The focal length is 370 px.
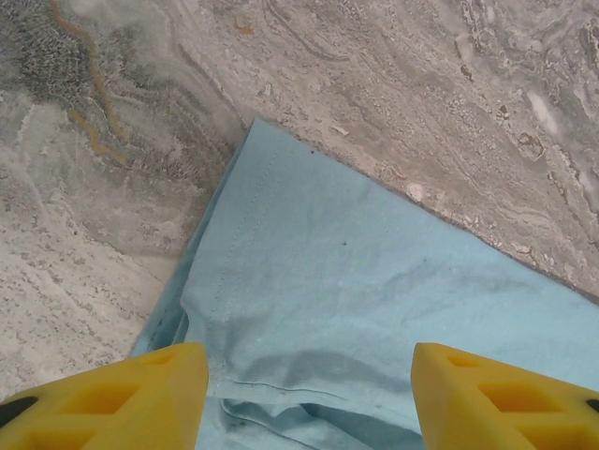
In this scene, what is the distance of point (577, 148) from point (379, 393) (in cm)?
20.8

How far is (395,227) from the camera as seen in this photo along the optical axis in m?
0.20

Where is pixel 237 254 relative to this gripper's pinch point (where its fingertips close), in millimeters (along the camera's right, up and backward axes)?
(-32, 22, -74)

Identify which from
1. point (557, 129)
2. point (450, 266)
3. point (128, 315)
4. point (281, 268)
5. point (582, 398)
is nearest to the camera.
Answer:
point (582, 398)

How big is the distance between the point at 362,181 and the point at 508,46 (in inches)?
5.47

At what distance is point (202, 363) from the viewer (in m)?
0.09

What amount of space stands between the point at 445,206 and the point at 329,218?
7.1 centimetres

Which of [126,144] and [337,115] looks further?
[337,115]

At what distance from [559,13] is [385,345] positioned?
0.25m

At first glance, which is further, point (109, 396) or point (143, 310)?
point (143, 310)

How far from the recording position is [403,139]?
0.20m

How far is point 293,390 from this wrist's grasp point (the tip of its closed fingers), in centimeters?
9.0

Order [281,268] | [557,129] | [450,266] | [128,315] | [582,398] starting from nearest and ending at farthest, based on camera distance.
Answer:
[582,398] → [128,315] → [281,268] → [450,266] → [557,129]

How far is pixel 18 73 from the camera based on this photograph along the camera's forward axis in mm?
143

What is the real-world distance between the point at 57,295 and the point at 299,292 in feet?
0.33

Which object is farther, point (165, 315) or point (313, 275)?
point (313, 275)

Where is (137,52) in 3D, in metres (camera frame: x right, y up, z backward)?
(-0.072, 0.075, -0.158)

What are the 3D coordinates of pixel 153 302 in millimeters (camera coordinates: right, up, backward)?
(-64, -32, -155)

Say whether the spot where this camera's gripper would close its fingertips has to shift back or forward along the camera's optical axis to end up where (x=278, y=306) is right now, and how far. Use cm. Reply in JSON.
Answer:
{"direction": "forward", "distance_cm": 7.9}

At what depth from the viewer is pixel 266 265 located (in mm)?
171

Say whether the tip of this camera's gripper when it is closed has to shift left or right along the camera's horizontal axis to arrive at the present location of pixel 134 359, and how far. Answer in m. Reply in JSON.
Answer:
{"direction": "left", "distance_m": 0.039}

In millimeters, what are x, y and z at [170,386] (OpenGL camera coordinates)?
(-26, -32, -72)

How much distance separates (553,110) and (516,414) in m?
0.25

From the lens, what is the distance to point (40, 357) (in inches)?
5.54

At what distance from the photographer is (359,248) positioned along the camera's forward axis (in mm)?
187

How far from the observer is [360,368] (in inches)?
7.24

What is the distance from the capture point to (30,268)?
0.14 metres
